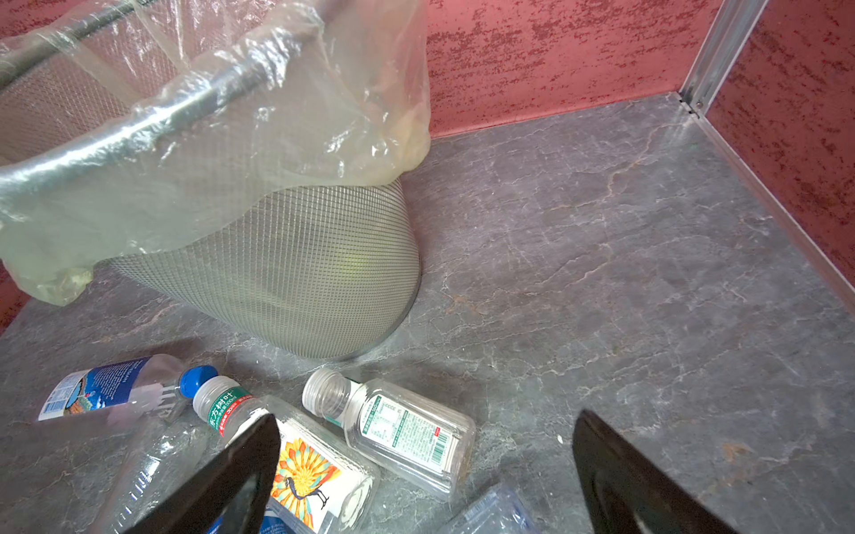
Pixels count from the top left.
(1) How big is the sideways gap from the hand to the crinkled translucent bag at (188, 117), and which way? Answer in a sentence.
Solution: The left-right offset of the crinkled translucent bag at (188, 117) with respect to the end effector is 8.4 centimeters to the left.
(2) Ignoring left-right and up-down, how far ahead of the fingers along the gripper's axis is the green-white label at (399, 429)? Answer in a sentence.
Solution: Measured along the approach axis, the fingertips are short of the green-white label at (399, 429) by 9.7 centimeters.
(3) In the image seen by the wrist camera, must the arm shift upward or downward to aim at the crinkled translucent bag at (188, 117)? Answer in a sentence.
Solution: In image space, the end effector points at the crinkled translucent bag at (188, 117) after moving up.
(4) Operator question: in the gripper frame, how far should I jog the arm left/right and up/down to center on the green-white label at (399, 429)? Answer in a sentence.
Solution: Aligning the claw with the green-white label at (399, 429) in the gripper's frame takes 1.7 centimeters to the left and 13.6 centimeters down.
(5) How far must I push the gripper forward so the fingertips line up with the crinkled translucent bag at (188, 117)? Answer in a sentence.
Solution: In the gripper's forward direction, the gap from the tips to the crinkled translucent bag at (188, 117) measures 5.9 centimeters.
